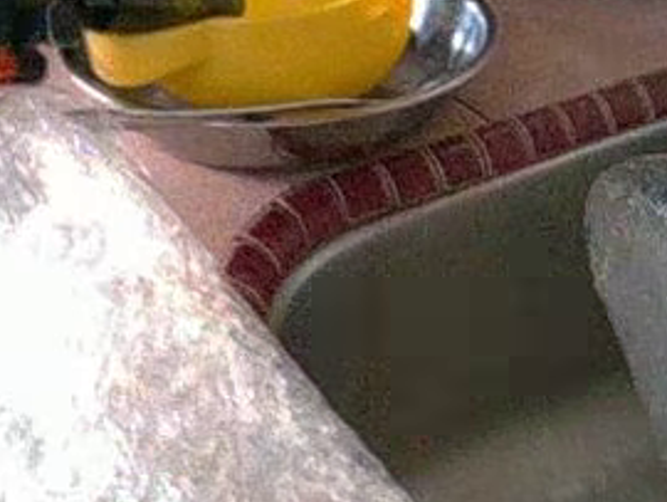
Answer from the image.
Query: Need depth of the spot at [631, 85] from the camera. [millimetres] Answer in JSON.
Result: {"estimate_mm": 385}
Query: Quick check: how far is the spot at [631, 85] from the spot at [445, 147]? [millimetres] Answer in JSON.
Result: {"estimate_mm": 85}
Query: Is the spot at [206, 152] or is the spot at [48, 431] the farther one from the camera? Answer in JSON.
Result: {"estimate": "spot at [206, 152]"}
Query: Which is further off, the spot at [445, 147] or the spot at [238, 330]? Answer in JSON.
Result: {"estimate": "spot at [445, 147]"}
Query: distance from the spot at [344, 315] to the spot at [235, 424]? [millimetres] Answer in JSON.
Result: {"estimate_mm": 150}
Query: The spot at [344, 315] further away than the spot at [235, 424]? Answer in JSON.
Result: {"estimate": true}
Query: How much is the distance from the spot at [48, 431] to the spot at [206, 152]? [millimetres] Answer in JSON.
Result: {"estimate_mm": 149}
